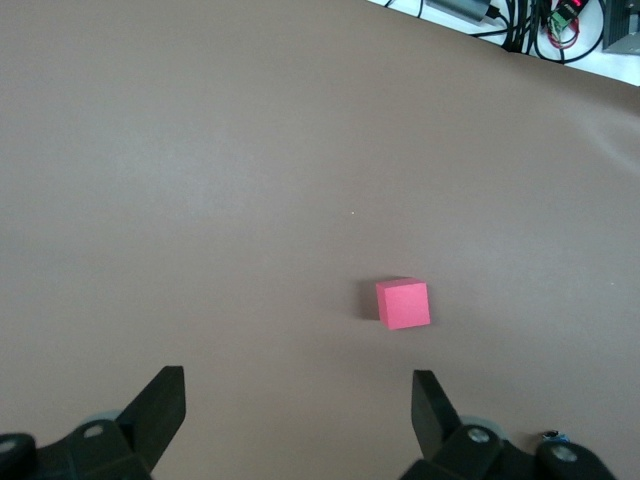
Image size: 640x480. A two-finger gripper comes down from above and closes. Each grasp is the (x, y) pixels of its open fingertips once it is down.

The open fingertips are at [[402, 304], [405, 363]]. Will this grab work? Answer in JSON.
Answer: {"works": false, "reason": "finger_hits_object"}

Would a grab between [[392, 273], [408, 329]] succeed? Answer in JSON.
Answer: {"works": true}

